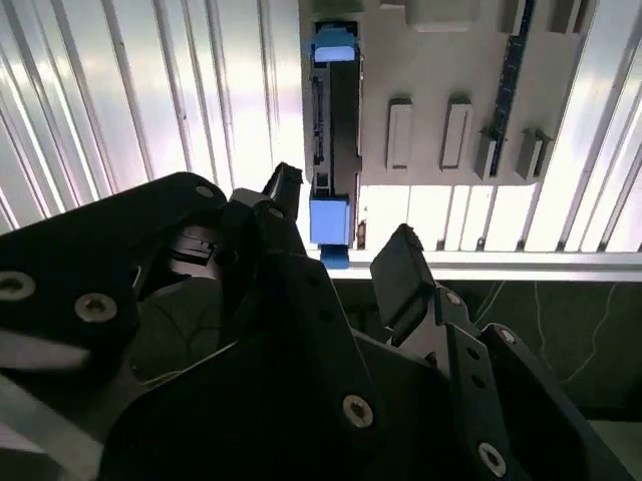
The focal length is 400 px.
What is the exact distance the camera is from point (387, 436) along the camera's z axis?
0.212ft

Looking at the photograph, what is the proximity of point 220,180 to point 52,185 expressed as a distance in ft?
0.549

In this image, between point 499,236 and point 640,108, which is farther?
point 499,236

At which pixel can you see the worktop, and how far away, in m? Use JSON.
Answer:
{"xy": [151, 100], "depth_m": 0.336}

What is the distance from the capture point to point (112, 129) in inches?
13.82

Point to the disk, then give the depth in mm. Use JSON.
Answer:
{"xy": [336, 131], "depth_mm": 186}

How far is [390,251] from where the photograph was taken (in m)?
0.154

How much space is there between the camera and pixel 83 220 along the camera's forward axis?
0.079 meters

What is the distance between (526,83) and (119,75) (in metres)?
0.328

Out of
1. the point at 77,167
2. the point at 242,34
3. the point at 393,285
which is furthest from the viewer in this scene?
the point at 77,167

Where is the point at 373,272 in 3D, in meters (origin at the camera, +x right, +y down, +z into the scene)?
(0.021, 0.014, 0.157)

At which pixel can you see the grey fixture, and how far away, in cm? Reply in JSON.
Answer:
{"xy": [441, 60], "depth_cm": 30.1}

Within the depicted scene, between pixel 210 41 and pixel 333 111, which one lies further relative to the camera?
pixel 210 41

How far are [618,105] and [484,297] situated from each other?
125.6cm

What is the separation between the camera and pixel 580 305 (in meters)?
1.493

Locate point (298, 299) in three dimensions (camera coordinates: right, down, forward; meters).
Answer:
(-0.004, 0.013, 0.084)

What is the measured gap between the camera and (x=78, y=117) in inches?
13.63

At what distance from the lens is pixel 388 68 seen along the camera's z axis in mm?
306

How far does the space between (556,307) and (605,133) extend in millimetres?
1389

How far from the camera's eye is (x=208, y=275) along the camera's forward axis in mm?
106
